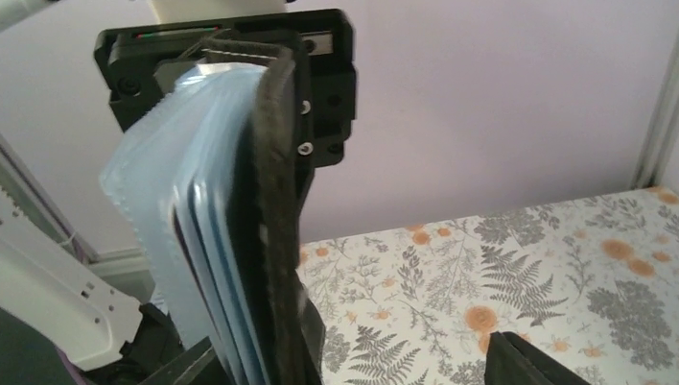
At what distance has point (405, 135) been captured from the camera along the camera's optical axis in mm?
641

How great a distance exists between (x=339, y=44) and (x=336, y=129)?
39mm

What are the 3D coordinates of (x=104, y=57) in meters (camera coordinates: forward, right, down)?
(0.159, -0.088, -0.051)

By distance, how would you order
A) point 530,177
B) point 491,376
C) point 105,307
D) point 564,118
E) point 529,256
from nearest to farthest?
1. point 491,376
2. point 105,307
3. point 529,256
4. point 564,118
5. point 530,177

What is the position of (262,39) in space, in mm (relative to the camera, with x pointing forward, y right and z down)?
(163, -30, -59)

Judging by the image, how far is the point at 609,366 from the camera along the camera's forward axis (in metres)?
0.447

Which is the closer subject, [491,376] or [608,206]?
[491,376]

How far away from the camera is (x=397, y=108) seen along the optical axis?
2.014ft

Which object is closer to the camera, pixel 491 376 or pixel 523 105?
pixel 491 376

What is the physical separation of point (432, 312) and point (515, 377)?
1.632 feet

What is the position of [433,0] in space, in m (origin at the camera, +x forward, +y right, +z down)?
(0.532, 0.122, -0.246)

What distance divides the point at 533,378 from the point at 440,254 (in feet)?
1.904

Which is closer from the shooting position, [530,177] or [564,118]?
[564,118]

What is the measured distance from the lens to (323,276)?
25.24 inches

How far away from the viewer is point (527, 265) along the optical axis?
1.913ft

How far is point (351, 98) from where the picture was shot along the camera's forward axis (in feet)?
0.635

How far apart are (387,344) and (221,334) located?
49.2 centimetres

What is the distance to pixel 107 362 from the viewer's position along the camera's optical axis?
0.398 m

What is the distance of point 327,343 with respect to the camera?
0.542 m

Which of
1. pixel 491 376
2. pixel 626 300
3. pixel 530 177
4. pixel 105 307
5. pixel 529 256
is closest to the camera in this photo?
pixel 491 376

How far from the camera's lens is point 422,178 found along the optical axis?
68.6 centimetres

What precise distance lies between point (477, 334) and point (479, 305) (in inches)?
1.82

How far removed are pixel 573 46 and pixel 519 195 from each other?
0.256 m
